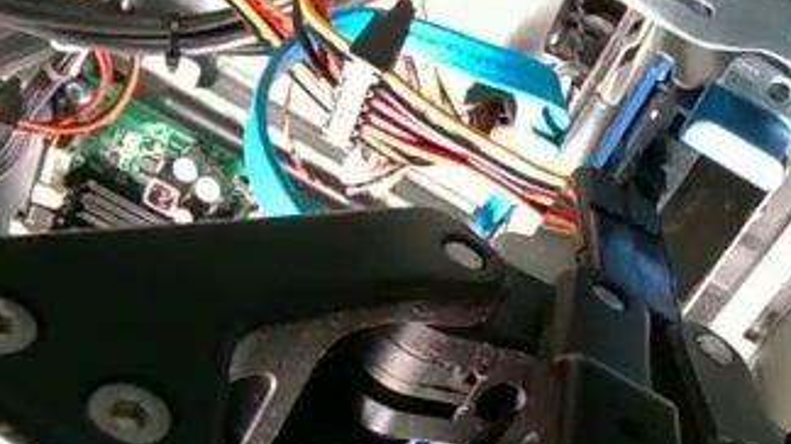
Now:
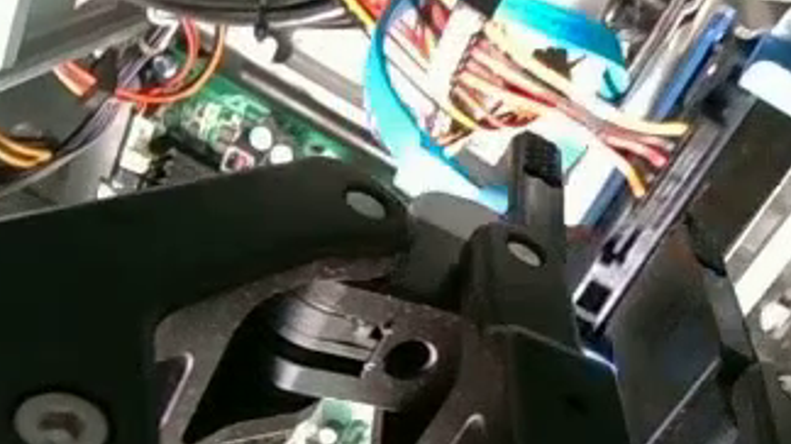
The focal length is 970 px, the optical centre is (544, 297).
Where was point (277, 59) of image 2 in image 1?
[201, 85]
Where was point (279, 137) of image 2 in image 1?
[205, 168]
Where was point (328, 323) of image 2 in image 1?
moved
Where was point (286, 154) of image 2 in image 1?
[214, 187]
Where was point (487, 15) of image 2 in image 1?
[387, 59]
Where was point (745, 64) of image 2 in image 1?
[688, 116]
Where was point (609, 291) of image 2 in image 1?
hidden
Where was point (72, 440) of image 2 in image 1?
on the gripper
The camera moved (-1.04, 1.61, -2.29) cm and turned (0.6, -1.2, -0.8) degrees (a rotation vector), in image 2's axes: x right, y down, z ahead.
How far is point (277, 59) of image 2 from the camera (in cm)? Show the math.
Match in image 1: (201, 85)
Lens distortion: small
Without the rotation = (201, 85) rotated by (-0.6, 1.2, 0.8) degrees = (227, 93)
Shift in x = 227 − 277 = -50 px
Pixels from centre = 227 − 544 = -317 px
Depth = (focal length × move right − pixels from centre × move ahead) / shift = (970 × (-1.04) − (-317) × (-2.29)) / (-50) = (-1008.8 − 725.93) / (-50) = -1734.73 / (-50) = 34.7 cm
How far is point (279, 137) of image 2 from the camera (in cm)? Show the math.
Match in image 1: (205, 168)
Lens distortion: small
Without the rotation = (205, 168) rotated by (-0.6, 1.2, 0.8) degrees = (230, 175)
Shift in x = 230 − 279 = -49 px
Pixels from centre = 230 − 544 = -314 px
Depth = (focal length × move right − pixels from centre × move ahead) / shift = (970 × (-1.04) − (-314) × (-2.29)) / (-49) = (-1008.8 − 719.06) / (-49) = -1727.86 / (-49) = 35.3 cm
